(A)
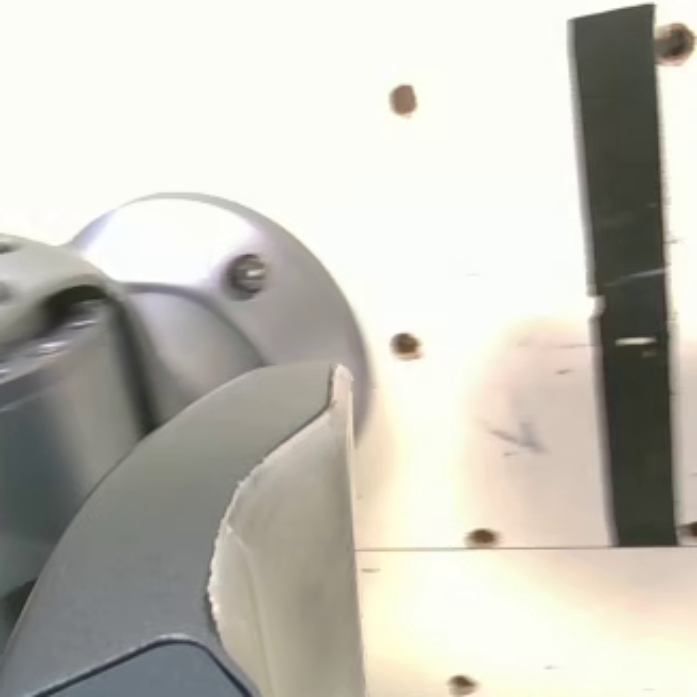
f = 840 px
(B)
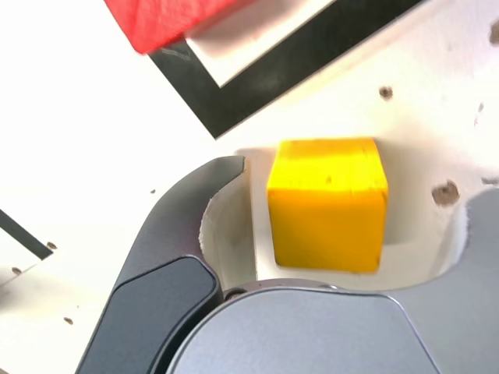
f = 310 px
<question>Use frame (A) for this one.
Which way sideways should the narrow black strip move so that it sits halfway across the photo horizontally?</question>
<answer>left</answer>
